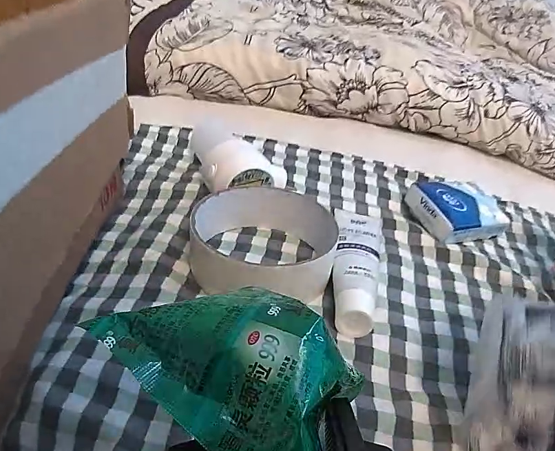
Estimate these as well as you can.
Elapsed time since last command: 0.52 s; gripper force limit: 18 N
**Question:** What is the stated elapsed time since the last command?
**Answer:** 0.52 s

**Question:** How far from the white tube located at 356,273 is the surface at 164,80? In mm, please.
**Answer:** 345 mm.

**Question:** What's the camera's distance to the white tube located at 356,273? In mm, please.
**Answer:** 228 mm.

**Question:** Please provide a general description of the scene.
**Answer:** Several household items, including a green packet, a roll of tape, a white tube, a white bottle and a blue-and-white pack, are seen on or above a checked cloth. A cardboard box stands at the left, and floral-patterned fabric lies in the background.

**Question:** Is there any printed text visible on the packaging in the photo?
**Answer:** Yes, printed text is visible on the packaging.

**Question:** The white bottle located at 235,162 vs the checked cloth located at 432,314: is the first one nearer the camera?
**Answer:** No.

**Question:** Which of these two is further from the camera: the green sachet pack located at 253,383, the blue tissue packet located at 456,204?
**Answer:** The blue tissue packet.

